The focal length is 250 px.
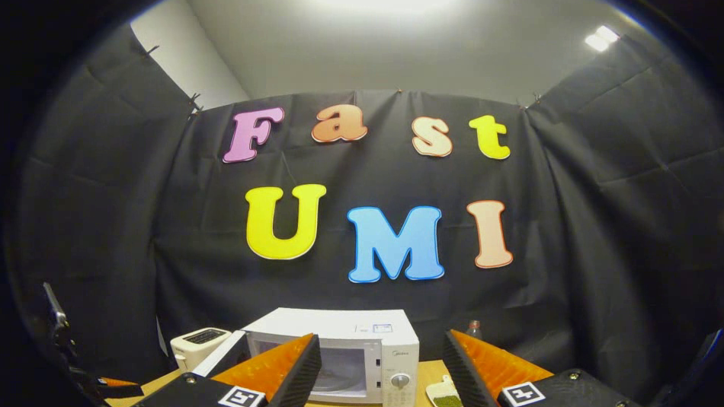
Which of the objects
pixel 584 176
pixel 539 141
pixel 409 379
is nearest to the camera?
pixel 409 379

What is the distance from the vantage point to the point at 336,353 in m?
0.474

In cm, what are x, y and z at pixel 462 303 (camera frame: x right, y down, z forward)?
(36.6, 40.7, 75.7)

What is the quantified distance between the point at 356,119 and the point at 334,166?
27.9 cm

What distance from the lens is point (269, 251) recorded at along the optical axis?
0.825m

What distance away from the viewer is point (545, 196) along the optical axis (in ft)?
2.773

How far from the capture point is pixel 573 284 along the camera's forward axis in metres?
0.639

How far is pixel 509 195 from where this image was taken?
904 millimetres

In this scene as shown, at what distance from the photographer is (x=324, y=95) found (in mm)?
1093

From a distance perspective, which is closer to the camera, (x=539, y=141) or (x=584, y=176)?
(x=584, y=176)

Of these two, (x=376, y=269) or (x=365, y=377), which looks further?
(x=376, y=269)

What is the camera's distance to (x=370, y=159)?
3.139 feet

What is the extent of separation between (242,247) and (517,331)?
1.135m

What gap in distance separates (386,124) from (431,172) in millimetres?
317

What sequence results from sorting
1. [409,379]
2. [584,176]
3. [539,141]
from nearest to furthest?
[409,379], [584,176], [539,141]

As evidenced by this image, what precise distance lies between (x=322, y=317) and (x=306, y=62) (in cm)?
241.3

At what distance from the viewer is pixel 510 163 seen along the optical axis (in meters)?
0.954

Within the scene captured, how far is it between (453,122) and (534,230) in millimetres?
664

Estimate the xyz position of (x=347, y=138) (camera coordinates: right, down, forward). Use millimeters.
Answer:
(-61, -313, 991)

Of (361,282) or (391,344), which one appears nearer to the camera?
(391,344)

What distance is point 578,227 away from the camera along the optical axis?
68.1cm

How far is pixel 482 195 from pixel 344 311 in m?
0.725

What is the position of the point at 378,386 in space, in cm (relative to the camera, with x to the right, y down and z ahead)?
(2.9, 46.1, 40.2)
